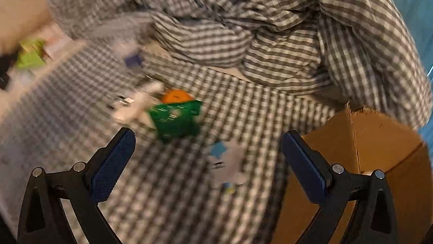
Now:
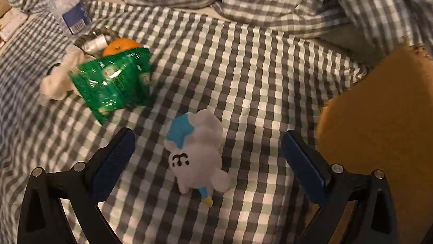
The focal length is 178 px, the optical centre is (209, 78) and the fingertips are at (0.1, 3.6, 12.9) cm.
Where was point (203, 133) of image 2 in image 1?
[233, 151]
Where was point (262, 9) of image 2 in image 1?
[272, 74]
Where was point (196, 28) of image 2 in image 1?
[227, 86]
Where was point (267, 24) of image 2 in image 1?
[275, 85]
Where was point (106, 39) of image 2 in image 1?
[160, 85]
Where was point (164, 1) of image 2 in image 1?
[204, 61]
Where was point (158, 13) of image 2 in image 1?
[199, 70]
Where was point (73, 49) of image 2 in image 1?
[136, 89]
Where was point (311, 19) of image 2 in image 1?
[307, 81]
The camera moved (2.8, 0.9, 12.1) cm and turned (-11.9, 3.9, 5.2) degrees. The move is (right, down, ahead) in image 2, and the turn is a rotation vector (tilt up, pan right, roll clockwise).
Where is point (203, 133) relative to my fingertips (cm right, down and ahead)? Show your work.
In image 1: (233, 151)
Lens distortion: too large to triangulate
Estimated depth ≈ 12.9 cm
Right of the camera = (x - centre x) × depth / focal length = (203 - 209) × 12.9 / 178 = -0.4 cm
Down from the camera = (y - centre y) × depth / focal length = (133 - 78) × 12.9 / 178 = 4.0 cm
From the fingertips = (right, down, depth) - fingertips = (-0.4, 4.0, 12.9) - (0.1, 3.6, 12.9) = (-0.5, 0.4, 0.0) cm
Between the fingers? yes
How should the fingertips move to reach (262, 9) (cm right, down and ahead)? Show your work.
In image 1: (272, 74)
Lens distortion: too large to triangulate
Estimated depth ≈ 25.3 cm
Right of the camera ≈ 8.3 cm
Down from the camera ≈ -10.7 cm
From the fingertips = (right, down, depth) - fingertips = (8.3, -10.7, 25.3) - (0.1, 3.6, 12.9) = (8.2, -14.3, 12.4) cm
Between the fingers? no
